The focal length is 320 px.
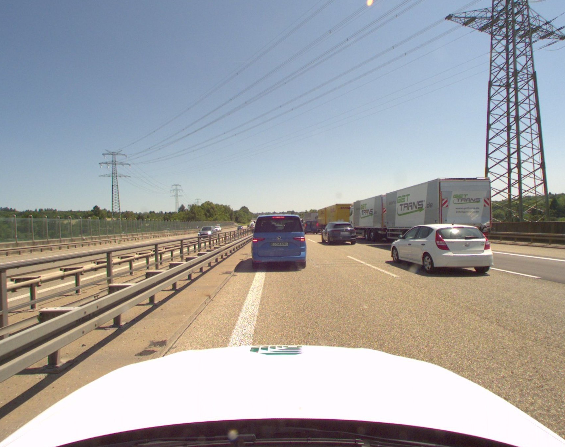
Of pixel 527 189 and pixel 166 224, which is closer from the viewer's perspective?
pixel 527 189

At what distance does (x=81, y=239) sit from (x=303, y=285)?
39422mm

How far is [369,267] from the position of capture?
1120cm

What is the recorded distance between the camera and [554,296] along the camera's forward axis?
6.55m

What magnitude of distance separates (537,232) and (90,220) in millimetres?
45622

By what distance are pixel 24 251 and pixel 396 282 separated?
34.5 m

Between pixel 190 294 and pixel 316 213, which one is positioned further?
pixel 316 213

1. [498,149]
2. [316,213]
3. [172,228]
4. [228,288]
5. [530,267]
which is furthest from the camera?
[172,228]

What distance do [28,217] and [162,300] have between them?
3336 centimetres

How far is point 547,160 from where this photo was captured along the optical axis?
177 feet

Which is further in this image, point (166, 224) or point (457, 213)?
point (166, 224)

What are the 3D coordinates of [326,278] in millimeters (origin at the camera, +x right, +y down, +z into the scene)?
(1217, 1520, 8964)

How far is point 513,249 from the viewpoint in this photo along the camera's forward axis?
17567mm

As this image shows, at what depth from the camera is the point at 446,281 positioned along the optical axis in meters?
8.44

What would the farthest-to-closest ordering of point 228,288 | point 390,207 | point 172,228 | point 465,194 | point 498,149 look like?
1. point 172,228
2. point 498,149
3. point 390,207
4. point 465,194
5. point 228,288

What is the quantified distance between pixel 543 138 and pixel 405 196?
50557 mm

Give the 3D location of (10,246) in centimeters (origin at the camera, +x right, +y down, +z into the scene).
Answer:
(-2434, 207, 2774)

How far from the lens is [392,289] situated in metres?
7.33

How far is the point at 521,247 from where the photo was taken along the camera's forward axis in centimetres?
1893

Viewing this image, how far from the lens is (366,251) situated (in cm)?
1782

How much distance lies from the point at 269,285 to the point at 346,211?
35.5 metres

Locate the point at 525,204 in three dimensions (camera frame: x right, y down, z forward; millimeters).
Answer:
(38253, -2915, 51764)

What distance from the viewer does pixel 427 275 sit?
9330mm
